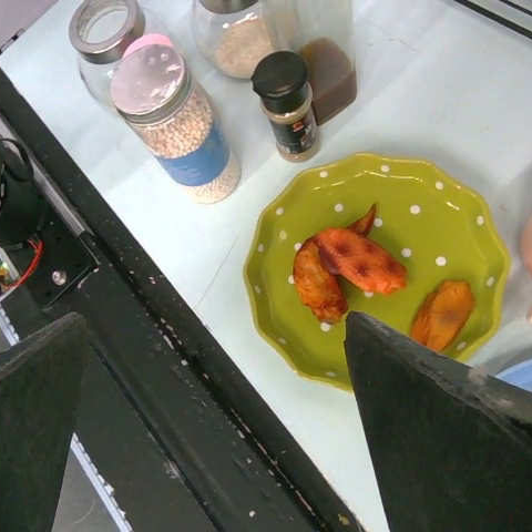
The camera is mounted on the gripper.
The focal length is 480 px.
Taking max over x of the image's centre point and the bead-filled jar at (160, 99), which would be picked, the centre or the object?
the centre
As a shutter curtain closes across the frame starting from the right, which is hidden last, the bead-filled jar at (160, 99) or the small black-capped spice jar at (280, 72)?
the bead-filled jar
